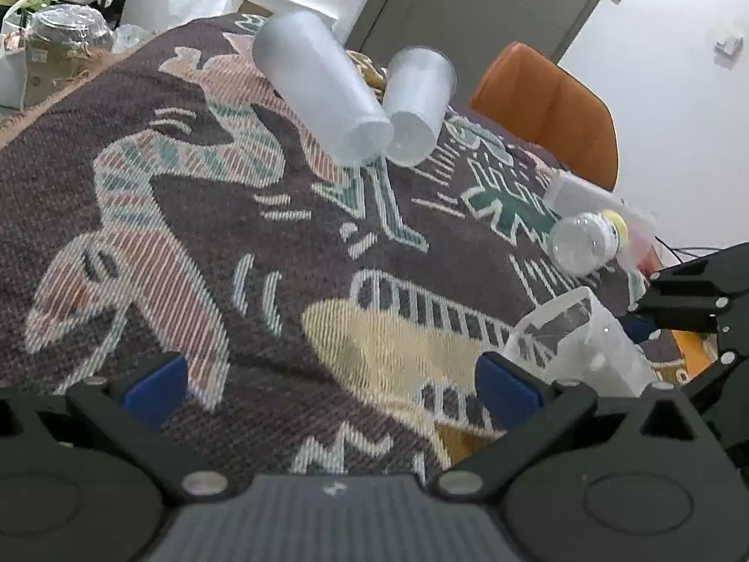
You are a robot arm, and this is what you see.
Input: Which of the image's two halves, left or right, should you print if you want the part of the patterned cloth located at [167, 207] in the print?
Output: left
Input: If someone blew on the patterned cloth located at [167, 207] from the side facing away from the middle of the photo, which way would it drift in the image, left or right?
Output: right
